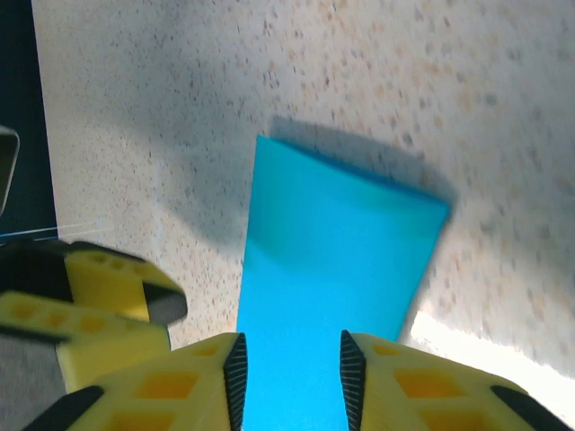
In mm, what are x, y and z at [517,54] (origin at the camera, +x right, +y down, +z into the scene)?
(64, -46, 98)

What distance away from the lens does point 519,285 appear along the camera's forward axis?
10.6 cm

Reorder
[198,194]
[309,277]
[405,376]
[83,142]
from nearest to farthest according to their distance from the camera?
[405,376], [309,277], [198,194], [83,142]

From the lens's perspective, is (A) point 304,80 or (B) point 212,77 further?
(B) point 212,77

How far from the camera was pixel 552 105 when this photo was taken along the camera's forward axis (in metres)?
0.094

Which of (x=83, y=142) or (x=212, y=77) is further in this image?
(x=83, y=142)

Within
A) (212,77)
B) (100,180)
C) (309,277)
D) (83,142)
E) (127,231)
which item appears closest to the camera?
(309,277)

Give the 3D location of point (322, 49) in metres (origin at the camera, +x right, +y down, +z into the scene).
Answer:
(0.014, -0.070, 0.146)

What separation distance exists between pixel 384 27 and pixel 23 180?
2.176ft

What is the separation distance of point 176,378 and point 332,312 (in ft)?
0.336

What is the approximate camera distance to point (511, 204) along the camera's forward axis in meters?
0.104

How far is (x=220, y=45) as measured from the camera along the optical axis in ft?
0.639

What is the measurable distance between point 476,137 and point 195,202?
0.181m

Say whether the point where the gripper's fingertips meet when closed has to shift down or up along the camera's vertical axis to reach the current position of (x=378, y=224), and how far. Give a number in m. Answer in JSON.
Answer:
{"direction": "up", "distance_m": 0.033}

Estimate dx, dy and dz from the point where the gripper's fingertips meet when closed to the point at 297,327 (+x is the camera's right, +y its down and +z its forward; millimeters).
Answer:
(3, 21, 89)

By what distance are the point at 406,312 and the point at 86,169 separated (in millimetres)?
420

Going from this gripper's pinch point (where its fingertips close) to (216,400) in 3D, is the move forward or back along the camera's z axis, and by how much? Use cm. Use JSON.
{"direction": "back", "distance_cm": 2.6}

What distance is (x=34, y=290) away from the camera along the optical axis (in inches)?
6.70

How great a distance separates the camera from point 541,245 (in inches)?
3.96

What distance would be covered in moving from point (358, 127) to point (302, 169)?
35 mm

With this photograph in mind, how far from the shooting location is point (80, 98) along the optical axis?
402 millimetres

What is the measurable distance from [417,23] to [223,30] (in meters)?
0.116

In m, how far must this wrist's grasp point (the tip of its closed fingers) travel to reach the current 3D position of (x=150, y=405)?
0.043

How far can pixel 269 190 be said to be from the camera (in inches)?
7.20

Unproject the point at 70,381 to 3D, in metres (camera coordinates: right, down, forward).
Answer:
(-0.073, 0.054, 0.117)

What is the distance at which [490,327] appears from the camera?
11.4 centimetres

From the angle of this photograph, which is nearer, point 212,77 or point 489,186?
point 489,186
